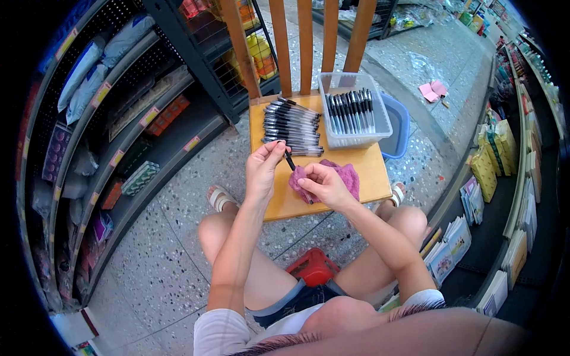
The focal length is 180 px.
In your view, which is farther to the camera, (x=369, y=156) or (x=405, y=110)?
(x=405, y=110)

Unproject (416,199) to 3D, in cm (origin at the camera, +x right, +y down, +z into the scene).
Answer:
(66.8, 10.2, 82.4)

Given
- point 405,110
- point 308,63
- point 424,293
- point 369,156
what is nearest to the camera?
point 424,293

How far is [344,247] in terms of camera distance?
2.629ft

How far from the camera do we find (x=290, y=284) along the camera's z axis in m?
0.477

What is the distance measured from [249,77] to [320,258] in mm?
708

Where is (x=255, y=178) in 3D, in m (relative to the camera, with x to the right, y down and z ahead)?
(-0.068, -0.004, 0.319)

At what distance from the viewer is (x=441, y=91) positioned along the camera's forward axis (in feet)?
2.931

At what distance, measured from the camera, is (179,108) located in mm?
737

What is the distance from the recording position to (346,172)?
44.3cm

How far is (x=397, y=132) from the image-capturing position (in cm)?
84.6

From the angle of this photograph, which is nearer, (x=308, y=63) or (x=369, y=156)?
(x=308, y=63)

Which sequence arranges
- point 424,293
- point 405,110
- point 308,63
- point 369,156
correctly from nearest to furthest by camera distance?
point 424,293, point 308,63, point 369,156, point 405,110

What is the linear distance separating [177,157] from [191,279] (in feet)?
2.133

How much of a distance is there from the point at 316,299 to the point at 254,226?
0.962ft

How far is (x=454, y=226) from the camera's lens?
0.618m

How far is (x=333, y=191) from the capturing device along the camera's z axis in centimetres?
33.5

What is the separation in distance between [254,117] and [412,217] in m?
0.507

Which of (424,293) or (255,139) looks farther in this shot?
(255,139)

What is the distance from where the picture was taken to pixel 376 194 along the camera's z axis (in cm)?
45.5

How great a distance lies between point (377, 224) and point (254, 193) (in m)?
0.243

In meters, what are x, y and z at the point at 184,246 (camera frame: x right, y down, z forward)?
(-0.579, 0.349, 0.803)

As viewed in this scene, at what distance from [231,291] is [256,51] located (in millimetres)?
802
